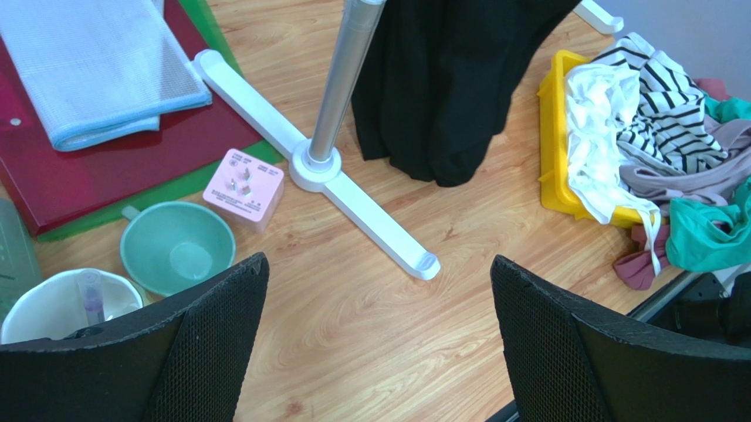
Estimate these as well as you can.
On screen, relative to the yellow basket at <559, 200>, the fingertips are lower.
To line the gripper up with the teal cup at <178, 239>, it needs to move 20.6 cm to the left.
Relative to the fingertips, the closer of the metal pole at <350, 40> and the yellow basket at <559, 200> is the metal pole.
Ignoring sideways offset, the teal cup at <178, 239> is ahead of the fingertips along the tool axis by 14.4 cm.
